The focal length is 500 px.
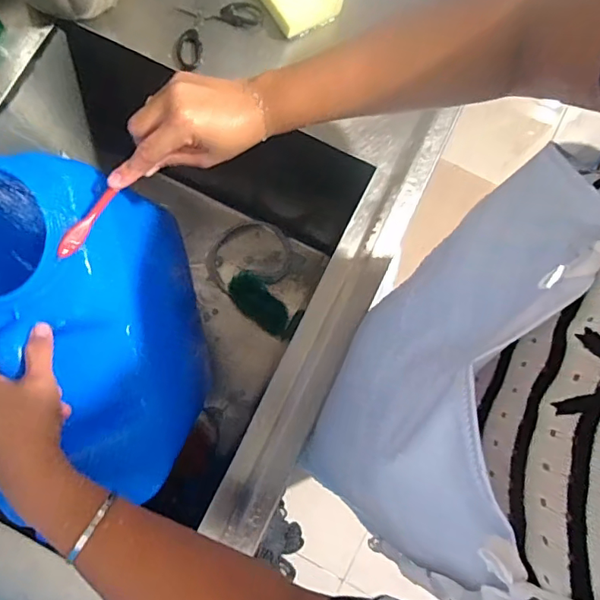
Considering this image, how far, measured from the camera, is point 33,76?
0.589 m

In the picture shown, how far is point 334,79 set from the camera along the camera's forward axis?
0.407 m

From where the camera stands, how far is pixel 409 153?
0.593m

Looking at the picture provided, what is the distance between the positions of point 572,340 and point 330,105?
0.277 metres

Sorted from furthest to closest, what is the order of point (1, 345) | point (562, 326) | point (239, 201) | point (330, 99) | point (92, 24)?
point (239, 201), point (92, 24), point (330, 99), point (1, 345), point (562, 326)

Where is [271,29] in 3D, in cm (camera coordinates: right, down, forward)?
(-3.8, -32.8, 60.3)

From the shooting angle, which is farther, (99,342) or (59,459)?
(99,342)

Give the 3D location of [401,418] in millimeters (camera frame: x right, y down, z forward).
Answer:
(57, 68, 293)

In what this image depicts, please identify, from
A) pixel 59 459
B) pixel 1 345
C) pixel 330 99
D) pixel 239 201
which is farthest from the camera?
pixel 239 201

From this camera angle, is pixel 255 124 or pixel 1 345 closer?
pixel 1 345

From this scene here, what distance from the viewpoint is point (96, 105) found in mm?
853

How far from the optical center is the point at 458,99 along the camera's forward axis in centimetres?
42.1

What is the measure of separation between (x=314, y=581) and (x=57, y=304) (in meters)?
1.174

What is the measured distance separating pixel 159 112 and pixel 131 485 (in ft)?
1.029

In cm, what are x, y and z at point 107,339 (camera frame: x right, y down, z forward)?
(-17.3, 3.5, 42.9)

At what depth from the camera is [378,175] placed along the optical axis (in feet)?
1.929

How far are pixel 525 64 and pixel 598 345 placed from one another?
25.9cm

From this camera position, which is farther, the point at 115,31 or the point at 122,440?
the point at 115,31

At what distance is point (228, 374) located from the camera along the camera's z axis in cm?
88.0

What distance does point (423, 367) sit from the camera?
303 mm

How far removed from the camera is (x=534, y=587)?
0.687 ft

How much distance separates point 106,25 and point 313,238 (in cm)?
46.6

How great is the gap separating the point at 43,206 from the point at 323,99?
9.51 inches
